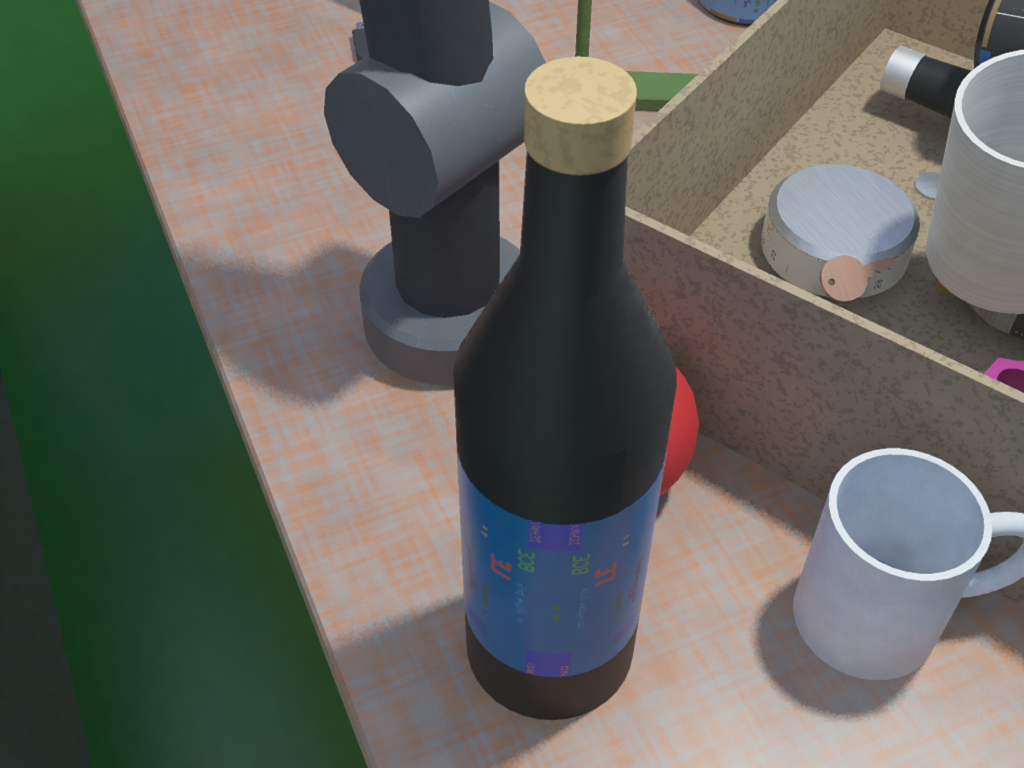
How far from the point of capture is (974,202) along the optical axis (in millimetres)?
594

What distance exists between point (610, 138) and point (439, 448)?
0.326 m

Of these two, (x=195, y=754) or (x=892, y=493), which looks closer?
(x=892, y=493)

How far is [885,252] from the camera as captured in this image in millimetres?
672

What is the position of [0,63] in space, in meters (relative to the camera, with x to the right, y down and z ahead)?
(-0.927, -0.581, 2.223)

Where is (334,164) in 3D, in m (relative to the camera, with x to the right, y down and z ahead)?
(-0.113, -0.139, 0.777)

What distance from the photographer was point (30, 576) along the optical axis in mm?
1375

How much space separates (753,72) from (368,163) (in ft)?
0.814

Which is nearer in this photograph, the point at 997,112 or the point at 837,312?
the point at 837,312

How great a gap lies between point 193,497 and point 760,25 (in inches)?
44.63

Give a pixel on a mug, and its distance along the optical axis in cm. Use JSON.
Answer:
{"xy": [903, 533], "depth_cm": 56.0}

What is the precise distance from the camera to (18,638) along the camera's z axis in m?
1.171

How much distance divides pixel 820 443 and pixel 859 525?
0.145 feet

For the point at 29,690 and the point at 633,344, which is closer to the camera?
the point at 633,344

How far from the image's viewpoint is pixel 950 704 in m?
0.538

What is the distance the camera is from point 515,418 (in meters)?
0.390

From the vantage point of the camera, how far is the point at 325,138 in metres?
0.794

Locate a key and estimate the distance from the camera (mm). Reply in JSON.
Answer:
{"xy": [850, 276], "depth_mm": 666}

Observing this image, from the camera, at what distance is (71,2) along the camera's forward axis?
235.4 centimetres
